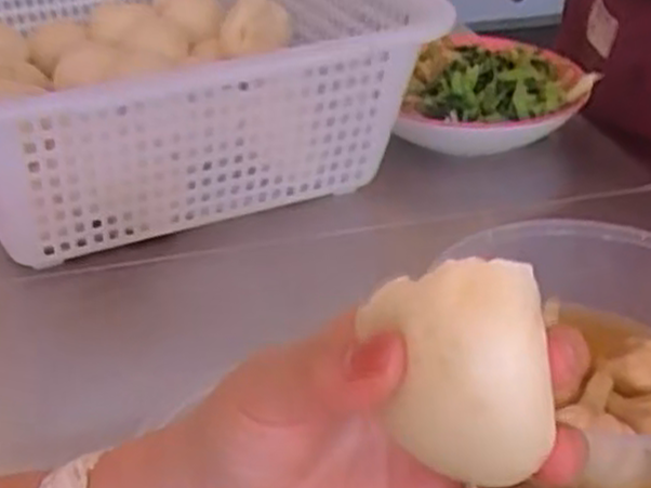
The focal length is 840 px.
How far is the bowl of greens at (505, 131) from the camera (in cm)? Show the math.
Opposite edges: (400, 111), (580, 109)
Real span ≈ 15.2 cm
Apparent span = sqrt((580 - 400)^2 + (111 - 109)^2) = 180 px
Depth = focal length * real span / apparent span = 840 * 15.2 / 180 = 70.9 cm
